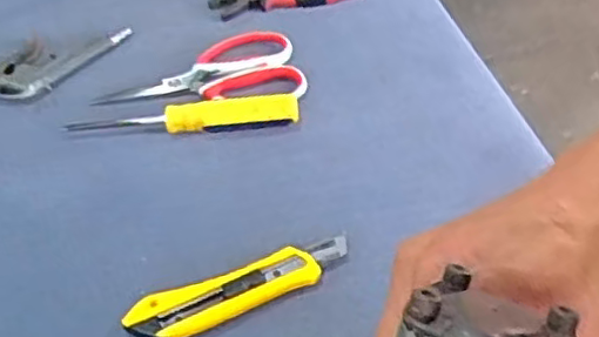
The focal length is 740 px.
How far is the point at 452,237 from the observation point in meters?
0.254

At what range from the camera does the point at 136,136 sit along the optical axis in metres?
0.645

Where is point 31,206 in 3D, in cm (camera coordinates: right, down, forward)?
(-21.4, 3.0, 59.7)

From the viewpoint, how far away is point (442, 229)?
0.267 meters

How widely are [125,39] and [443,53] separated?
1.051 feet

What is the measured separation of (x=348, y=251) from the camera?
0.559 meters

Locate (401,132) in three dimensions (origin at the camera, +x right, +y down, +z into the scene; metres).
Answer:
(0.092, -0.033, 0.671)

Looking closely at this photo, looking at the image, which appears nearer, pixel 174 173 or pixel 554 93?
pixel 174 173

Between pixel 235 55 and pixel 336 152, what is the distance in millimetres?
147

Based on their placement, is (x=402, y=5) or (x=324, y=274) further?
(x=402, y=5)

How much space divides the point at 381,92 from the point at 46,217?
12.71 inches

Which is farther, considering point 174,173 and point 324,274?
point 174,173

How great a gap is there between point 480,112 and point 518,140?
0.159 feet

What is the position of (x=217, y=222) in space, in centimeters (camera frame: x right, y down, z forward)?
(-6.4, 4.3, 58.5)

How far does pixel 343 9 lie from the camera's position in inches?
30.67

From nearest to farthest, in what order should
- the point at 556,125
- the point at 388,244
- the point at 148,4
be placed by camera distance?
the point at 388,244 → the point at 148,4 → the point at 556,125

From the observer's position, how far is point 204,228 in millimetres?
581

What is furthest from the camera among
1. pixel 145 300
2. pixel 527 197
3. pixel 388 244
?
pixel 388 244

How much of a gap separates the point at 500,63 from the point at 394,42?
1.233m

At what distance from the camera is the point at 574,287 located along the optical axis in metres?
0.240

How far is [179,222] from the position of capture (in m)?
0.590

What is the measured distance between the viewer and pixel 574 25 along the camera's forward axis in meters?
2.005
